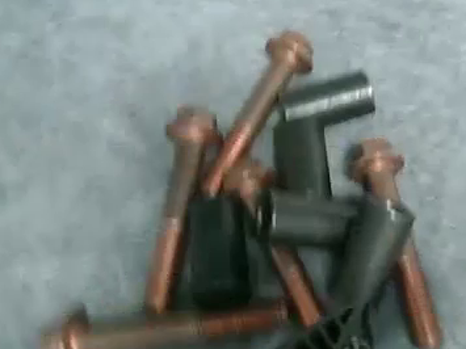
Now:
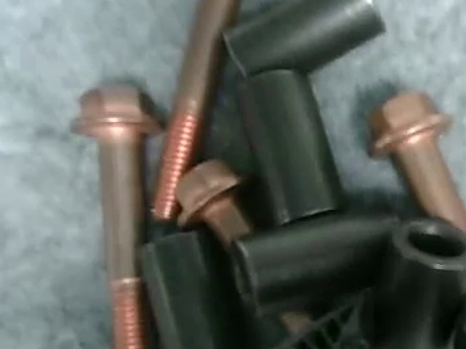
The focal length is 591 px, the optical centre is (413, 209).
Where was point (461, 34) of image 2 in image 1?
[419, 123]
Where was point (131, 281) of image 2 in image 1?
[178, 221]
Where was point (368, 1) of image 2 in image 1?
[369, 91]
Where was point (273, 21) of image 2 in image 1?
[311, 89]
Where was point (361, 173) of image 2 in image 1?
[344, 188]
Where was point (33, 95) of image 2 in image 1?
[136, 113]
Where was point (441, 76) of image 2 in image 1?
[402, 144]
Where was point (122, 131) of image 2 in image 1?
[198, 136]
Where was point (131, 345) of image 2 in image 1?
[165, 263]
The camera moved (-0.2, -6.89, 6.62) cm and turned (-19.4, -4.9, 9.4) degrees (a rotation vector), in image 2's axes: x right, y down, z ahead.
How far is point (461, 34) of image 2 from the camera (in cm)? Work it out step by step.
In image 1: (419, 123)
Lens distortion: small
Without the rotation = (419, 123) rotated by (19.4, 4.9, -9.4) degrees = (440, -105)
Shift in y = -105 - 34 = -139 px
Pixels from centre = -105 - 209 = -314 px
Depth = (focal length * move down - pixels from centre * move ahead) / shift = (591 * (-6.89) - (-314) * 6.62) / (-139) = (-4071.99 - (-2078.68)) / (-139) = -1993.31 / (-139) = 14.3 cm
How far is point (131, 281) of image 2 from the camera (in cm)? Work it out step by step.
In image 1: (178, 221)
Lens distortion: small
Without the rotation = (178, 221) rotated by (19.4, 4.9, -9.4) degrees = (215, 54)
Shift in y = 54 - 281 = -227 px
Pixels from centre = 54 - 209 = -155 px
Depth = (focal length * move down - pixels from centre * move ahead) / shift = (591 * (-6.89) - (-155) * 6.62) / (-227) = (-4071.99 - (-1026.1)) / (-227) = -3045.89 / (-227) = 13.4 cm
